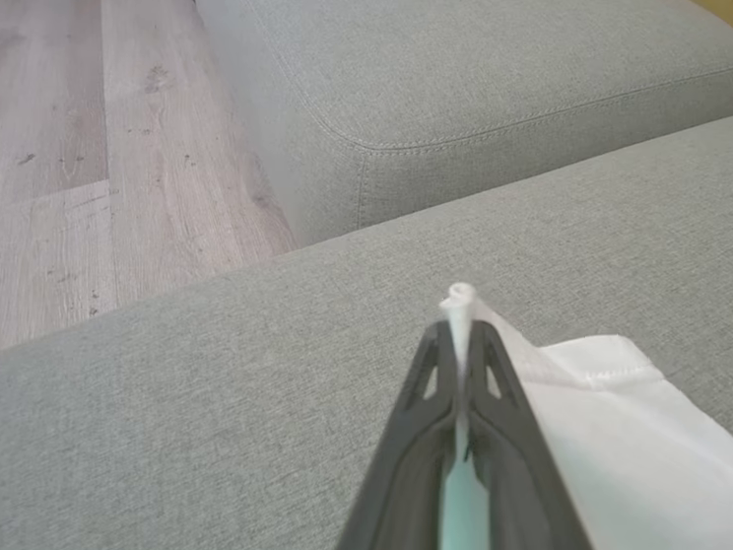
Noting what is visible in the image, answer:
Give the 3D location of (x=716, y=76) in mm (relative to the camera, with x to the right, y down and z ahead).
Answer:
(381, -222, 470)

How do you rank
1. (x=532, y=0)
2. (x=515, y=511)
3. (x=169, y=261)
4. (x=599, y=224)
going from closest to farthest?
1. (x=515, y=511)
2. (x=599, y=224)
3. (x=532, y=0)
4. (x=169, y=261)

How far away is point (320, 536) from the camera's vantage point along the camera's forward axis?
0.167 m

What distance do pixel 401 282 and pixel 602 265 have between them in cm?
10.7

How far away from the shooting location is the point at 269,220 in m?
0.870

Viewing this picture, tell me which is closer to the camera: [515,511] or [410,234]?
[515,511]

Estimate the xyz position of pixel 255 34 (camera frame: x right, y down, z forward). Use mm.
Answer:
(-126, -281, 601)

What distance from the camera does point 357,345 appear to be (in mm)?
225

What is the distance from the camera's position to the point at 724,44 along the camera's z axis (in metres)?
0.491

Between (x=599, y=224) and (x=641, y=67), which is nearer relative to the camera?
(x=599, y=224)

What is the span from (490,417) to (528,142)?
1.321 ft

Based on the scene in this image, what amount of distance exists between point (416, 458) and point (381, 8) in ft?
1.833

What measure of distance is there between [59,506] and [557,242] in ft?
0.826

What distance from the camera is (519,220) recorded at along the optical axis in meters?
0.283

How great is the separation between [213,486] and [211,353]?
6.7cm

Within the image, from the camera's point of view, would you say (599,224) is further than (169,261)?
No

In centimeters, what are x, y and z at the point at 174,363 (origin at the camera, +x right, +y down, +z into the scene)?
(-8.6, 4.1, 23.8)

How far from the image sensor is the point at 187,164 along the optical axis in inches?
39.69

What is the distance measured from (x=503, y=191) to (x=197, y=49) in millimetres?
1266

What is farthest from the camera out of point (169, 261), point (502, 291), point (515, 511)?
point (169, 261)

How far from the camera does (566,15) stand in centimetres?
49.8

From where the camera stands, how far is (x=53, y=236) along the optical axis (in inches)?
35.35

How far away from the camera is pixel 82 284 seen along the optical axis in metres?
0.816
